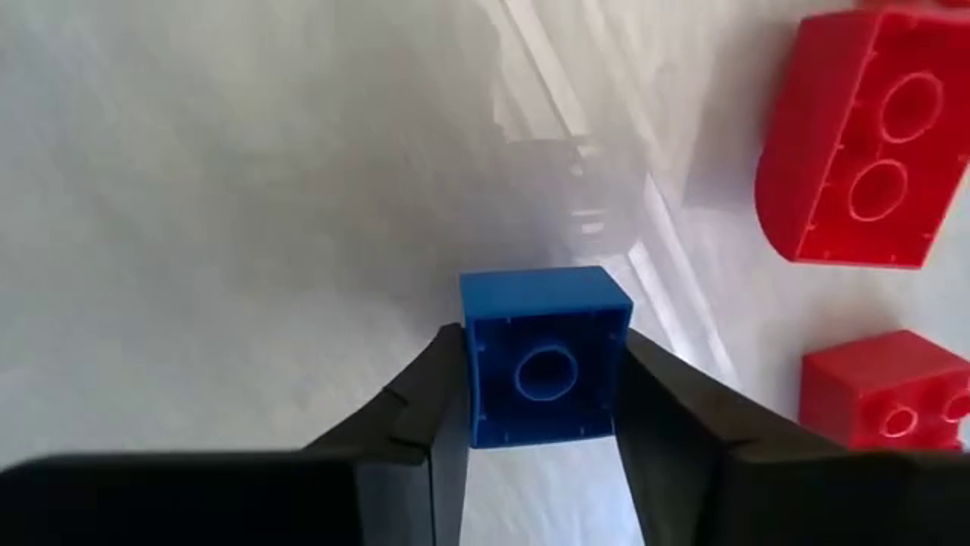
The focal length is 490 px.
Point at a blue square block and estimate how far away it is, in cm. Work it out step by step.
Pixel: (547, 316)
Edges: (544, 270), (556, 441)
Apparent span = sqrt((556 - 544)**2 + (441 - 270)**2) = 171 px
True span ~ 3.5 cm
Distance from the camera = focal length * true span / apparent span = 490 * 3.5 / 171 = 10.0 cm
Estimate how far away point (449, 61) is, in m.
0.10
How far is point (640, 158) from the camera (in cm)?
11.4
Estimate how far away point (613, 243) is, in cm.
12.1
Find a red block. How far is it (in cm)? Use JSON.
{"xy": [867, 144], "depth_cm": 9.6}
